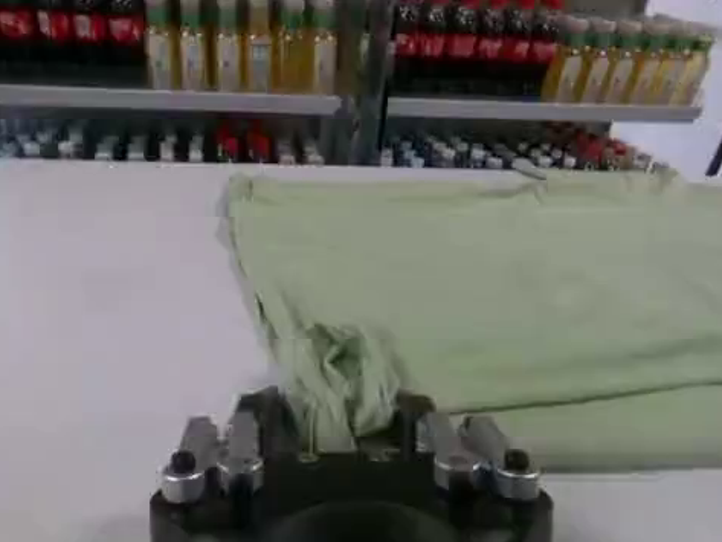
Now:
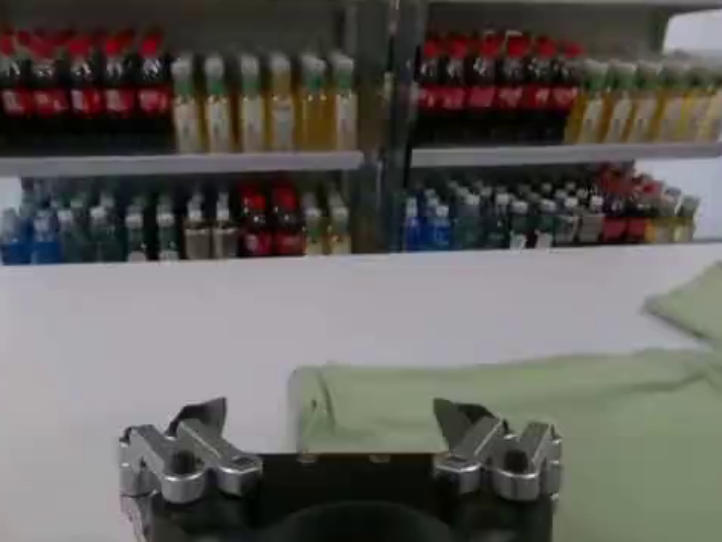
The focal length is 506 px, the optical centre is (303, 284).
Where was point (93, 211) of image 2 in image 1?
[62, 146]
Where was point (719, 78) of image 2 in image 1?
[696, 42]
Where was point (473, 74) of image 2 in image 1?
[455, 21]
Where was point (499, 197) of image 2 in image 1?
[475, 153]
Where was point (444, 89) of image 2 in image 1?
[425, 35]
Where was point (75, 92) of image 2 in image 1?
[42, 14]
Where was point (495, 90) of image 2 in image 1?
[475, 40]
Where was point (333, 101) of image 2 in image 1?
[311, 42]
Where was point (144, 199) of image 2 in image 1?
[114, 137]
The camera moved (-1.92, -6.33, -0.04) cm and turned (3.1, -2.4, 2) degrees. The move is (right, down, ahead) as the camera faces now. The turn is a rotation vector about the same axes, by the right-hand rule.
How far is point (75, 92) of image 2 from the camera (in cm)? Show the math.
In image 1: (42, 14)
Lens distortion: small
With the camera's turn undone = (42, 14) rotated by (-3.1, 2.4, -2) degrees = (66, 62)
Parallax in y = 62 − 92 = -30 px
Pixels from centre = 62 − 284 = -222 px
Depth = (focal length × move down − pixels from centre × move ahead) ÷ parallax = (506 × (-6.33) − (-222) × (-0.04)) ÷ (-30) = (-3202.98 − 8.88) ÷ (-30) = -3211.86 ÷ (-30) = 107.1 cm
